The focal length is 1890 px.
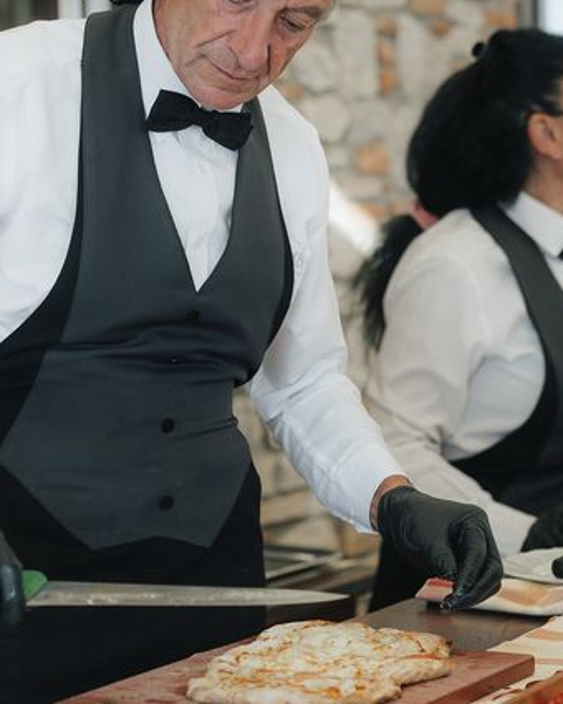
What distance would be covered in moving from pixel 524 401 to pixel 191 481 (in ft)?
3.34

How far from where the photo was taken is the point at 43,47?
89.6 inches

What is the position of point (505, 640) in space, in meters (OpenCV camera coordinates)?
(0.25, 0.33, 2.15)

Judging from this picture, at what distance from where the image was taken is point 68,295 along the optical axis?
2.22 m

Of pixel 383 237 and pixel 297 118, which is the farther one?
pixel 383 237

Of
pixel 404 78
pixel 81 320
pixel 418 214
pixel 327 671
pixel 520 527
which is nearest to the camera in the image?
pixel 327 671

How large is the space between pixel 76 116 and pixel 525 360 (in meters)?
1.18

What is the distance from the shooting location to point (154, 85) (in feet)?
7.66

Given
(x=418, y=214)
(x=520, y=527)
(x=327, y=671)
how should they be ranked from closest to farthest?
(x=327, y=671), (x=520, y=527), (x=418, y=214)

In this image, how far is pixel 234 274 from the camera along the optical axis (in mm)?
2329

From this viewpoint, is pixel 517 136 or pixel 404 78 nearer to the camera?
pixel 517 136

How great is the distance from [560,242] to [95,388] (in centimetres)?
131

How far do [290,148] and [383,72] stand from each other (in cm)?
231

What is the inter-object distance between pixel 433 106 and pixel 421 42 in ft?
5.26

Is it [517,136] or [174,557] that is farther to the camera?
[517,136]

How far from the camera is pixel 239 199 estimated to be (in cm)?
236

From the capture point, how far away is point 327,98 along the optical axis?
14.9ft

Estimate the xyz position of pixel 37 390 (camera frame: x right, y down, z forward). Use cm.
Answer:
(-29, 4, 223)

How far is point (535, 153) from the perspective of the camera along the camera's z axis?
3.37m

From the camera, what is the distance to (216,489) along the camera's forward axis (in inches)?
93.9

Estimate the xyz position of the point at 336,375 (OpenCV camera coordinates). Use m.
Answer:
(0.08, 0.03, 2.58)

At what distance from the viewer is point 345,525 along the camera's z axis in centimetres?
461

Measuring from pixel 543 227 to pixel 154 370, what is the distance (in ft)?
4.05
